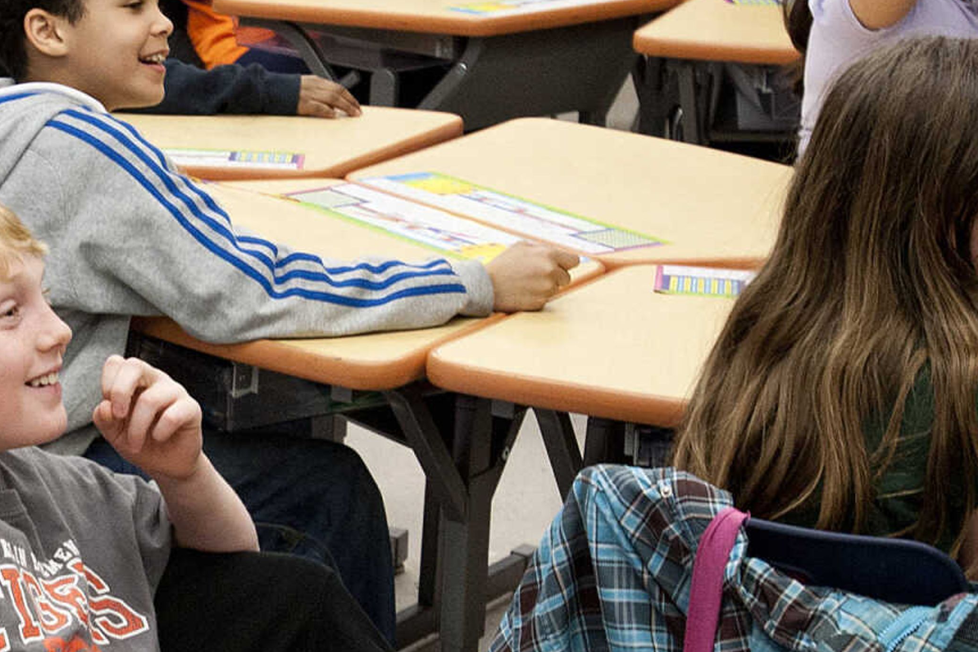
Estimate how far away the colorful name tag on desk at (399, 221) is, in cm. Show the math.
Opposite edges: (304, 189), (499, 254)
Real span ≈ 24.9 cm
Span in pixels = √((499 − 304)² + (254 − 189)²) = 206 px
Focal length ≈ 1770 px
Depth = focal length × real span / span in pixels = 1770 × 24.9 / 206 = 213.9 cm
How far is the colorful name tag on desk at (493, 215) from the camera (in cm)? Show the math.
Opposite edges: (360, 179), (657, 243)
Real span ≈ 38.3 cm
Span in pixels = √((657 − 360)² + (243 − 179)²) = 304 px
Depth = focal length × real span / span in pixels = 1770 × 38.3 / 304 = 223.0 cm
